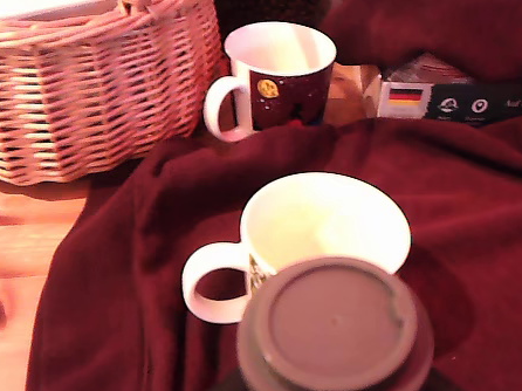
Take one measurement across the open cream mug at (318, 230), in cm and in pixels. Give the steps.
Real span: about 11.2 cm
Edge pixels: (183, 273), (397, 206)
Span in the image = sqrt((397 - 183)^2 + (273 - 206)^2) = 224 px
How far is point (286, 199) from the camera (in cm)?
28.2
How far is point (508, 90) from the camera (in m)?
0.430
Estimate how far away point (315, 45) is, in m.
0.419
